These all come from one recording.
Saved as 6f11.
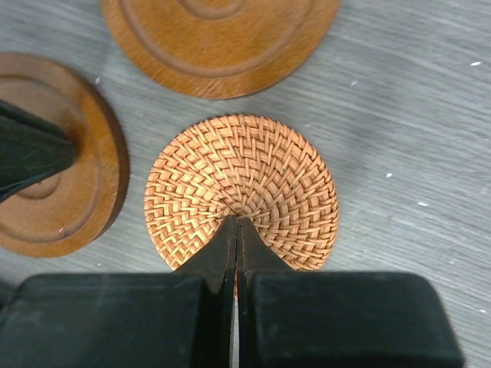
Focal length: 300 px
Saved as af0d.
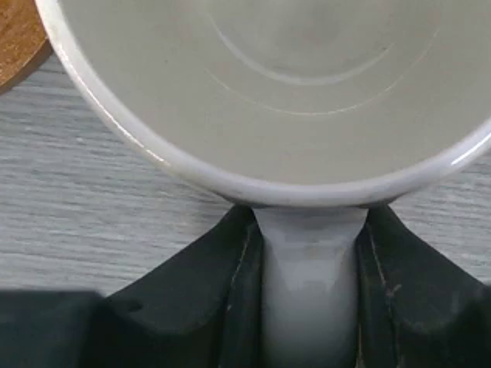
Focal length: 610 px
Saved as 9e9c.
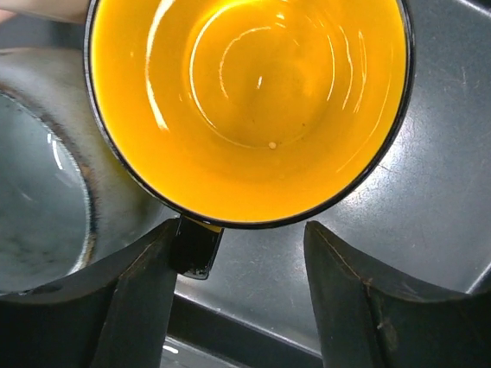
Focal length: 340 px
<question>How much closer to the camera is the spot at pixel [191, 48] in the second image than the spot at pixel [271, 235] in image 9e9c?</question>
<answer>0.054 metres</answer>
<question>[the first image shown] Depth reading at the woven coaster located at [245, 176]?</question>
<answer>0.147 metres</answer>
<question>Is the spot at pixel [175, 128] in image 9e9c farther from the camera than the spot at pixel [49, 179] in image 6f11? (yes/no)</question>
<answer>no</answer>
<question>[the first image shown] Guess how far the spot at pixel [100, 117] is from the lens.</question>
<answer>0.146 metres</answer>
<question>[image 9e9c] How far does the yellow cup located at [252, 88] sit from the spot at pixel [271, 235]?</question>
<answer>0.088 metres</answer>
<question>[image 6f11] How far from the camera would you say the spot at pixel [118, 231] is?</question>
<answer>0.171 metres</answer>
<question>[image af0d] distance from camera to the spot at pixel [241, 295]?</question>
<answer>0.092 metres</answer>
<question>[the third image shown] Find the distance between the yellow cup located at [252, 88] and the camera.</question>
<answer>0.145 metres</answer>
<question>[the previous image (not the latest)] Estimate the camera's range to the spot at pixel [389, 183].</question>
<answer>0.090 metres</answer>
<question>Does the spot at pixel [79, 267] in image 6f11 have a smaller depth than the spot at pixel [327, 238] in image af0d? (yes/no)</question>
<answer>no</answer>
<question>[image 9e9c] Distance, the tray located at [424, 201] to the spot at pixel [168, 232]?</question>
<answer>0.137 metres</answer>
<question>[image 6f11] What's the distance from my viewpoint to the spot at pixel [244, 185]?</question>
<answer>0.147 metres</answer>
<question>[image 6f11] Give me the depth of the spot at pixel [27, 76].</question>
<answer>0.148 metres</answer>
